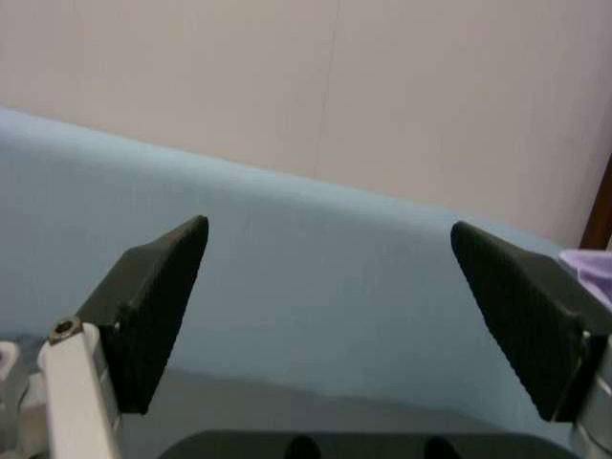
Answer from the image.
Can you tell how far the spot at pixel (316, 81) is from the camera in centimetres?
73.3 cm, roughly.
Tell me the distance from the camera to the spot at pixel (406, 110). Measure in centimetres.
I'd estimate 75.2 cm.
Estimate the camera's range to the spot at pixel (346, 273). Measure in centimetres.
Close to 74.8 cm.
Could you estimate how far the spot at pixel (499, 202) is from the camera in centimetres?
80.4 cm or so.
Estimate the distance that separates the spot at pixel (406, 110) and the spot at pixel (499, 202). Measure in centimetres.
They're about 31.3 cm apart.
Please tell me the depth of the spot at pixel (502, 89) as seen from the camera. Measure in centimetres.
It's roughly 74.0 cm from the lens.
